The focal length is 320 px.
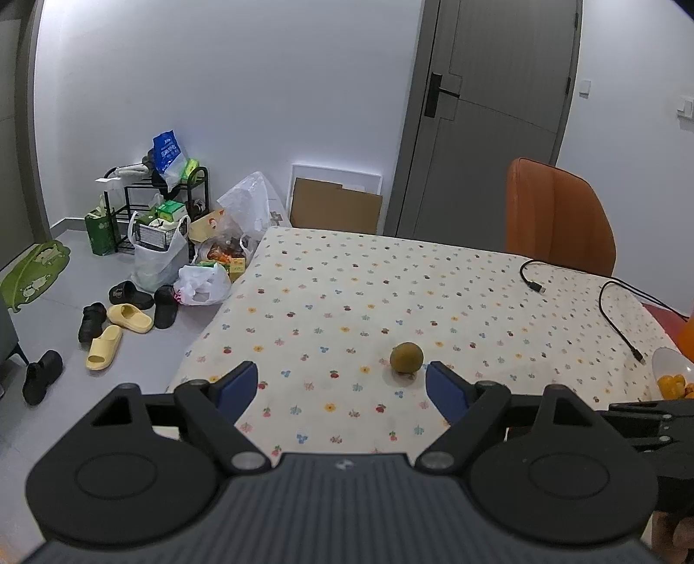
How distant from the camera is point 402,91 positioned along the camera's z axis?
133.3 centimetres

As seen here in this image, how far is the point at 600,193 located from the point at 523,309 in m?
1.286

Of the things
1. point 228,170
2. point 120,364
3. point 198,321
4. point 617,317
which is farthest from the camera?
point 228,170

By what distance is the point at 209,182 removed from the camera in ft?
5.267

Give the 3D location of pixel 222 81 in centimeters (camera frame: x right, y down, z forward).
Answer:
(-62.1, -106.3, 130.7)

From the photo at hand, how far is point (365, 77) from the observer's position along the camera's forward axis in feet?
4.282

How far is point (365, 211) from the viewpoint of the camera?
5.287 ft

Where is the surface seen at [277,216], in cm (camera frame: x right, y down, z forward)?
(-31.6, -34.8, 148.0)

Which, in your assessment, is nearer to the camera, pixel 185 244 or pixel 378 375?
pixel 378 375

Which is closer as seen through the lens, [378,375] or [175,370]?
[378,375]

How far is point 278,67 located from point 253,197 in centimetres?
67.6

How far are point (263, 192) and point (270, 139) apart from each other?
31.0 cm

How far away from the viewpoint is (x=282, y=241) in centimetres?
42.1

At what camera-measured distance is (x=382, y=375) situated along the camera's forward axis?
0.257 metres

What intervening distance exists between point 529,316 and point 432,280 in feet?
0.436

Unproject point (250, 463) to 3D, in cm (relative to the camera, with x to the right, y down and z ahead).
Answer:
(-2.0, 3.6, 5.9)

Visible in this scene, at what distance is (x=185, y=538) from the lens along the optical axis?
0.116 ft

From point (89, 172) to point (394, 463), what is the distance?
2.393 metres

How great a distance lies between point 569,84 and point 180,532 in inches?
80.37

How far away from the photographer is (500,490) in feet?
0.155

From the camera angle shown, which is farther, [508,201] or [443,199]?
[443,199]

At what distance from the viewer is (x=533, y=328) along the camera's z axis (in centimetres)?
33.2

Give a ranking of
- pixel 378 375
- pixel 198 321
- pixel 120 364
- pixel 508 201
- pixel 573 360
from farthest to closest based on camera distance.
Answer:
pixel 198 321, pixel 120 364, pixel 508 201, pixel 573 360, pixel 378 375
